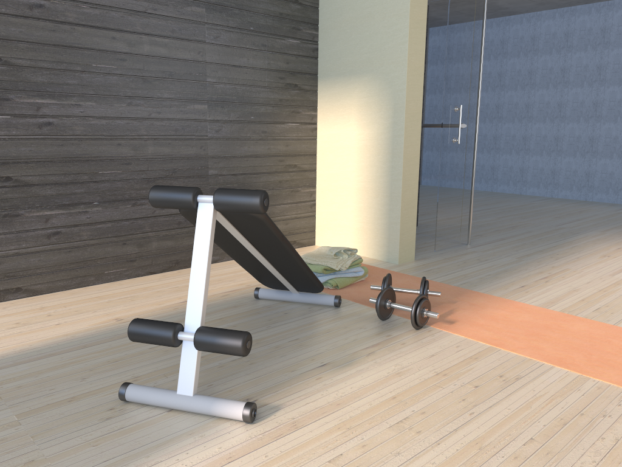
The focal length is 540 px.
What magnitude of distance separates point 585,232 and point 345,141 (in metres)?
2.80

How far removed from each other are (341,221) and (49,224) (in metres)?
2.13

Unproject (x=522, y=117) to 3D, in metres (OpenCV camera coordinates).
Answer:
(3.33, -1.83, 8.48)

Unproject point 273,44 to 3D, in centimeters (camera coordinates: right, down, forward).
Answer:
(-28, -140, 397)

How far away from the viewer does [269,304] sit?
9.82 ft

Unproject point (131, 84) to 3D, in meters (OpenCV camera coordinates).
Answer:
(-1.10, -0.91, 3.29)

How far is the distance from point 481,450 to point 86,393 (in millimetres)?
1376

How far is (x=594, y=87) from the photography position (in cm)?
767

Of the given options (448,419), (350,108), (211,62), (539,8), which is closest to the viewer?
(448,419)

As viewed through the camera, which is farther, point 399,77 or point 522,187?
point 522,187

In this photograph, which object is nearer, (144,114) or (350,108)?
(144,114)

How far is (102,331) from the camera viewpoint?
257cm

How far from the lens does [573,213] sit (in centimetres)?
660

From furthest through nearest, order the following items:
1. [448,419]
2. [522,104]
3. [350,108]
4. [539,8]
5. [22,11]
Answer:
[522,104]
[539,8]
[350,108]
[22,11]
[448,419]

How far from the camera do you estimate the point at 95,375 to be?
6.90 ft

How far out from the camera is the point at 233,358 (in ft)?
7.47

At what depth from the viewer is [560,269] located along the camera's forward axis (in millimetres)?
3855

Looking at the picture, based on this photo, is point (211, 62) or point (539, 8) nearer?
point (211, 62)

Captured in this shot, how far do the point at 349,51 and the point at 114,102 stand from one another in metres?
1.77

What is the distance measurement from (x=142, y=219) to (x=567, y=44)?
7.06m

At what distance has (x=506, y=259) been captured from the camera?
13.5ft

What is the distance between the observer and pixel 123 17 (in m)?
3.20

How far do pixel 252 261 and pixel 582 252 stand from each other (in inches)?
124
